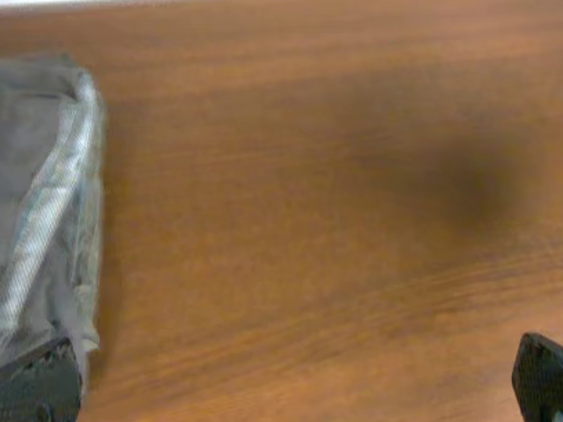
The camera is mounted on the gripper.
1. Depth reading at pixel 322,121?
(A) 86.0 cm (B) 44.3 cm
B
2. From the camera's point of view, which is nearer: pixel 363,235 or pixel 183,40?
(A) pixel 363,235 (B) pixel 183,40
A
3. Tell me the distance between the camera and pixel 97,270.
(A) 58.2 cm (B) 35.0 cm
B
4. Could you tell me how far apart pixel 183,40 and pixel 322,121 really are?
(A) 9.8 cm (B) 17.5 cm
B
5. Is pixel 556,390 at a shallower depth than pixel 46,108?
(A) No (B) Yes
B
6. If I'm looking through this camera, how far away is pixel 64,112?
(A) 33.2 cm (B) 69.9 cm (C) 147.0 cm (D) 309.1 cm
A
